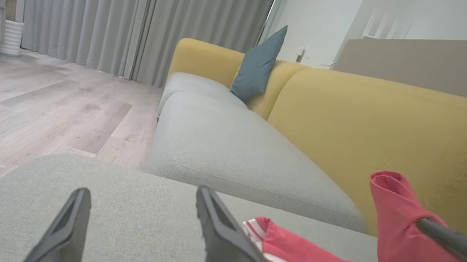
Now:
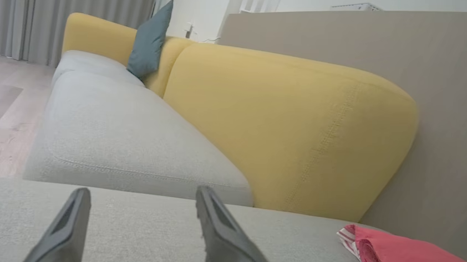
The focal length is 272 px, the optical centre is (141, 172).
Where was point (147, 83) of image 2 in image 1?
[250, 106]
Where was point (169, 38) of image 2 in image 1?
[279, 62]
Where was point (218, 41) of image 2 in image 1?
[333, 67]
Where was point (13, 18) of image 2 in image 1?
[128, 42]
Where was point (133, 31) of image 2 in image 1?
[241, 55]
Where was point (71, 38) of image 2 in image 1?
[179, 61]
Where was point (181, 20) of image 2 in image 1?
[293, 44]
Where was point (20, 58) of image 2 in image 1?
[130, 78]
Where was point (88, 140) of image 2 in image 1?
[205, 153]
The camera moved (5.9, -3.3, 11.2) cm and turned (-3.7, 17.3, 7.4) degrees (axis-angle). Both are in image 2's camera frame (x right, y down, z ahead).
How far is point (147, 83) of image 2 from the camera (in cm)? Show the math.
In image 1: (250, 106)
Lens distortion: small
With the camera's turn undone = (250, 106) rotated by (3.7, -17.3, -7.4) degrees = (154, 84)
Parallax in x = 154 - 147 = 7 px, too small to triangulate
Depth by eye ≈ 185.9 cm
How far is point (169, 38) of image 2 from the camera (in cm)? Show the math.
In image 1: (279, 62)
Lens distortion: small
With the camera's turn undone = (279, 62) rotated by (3.7, -17.3, -7.4) degrees = (175, 41)
Parallax in x = 175 - 169 = 6 px, too small to triangulate
Depth by eye ≈ 178.5 cm
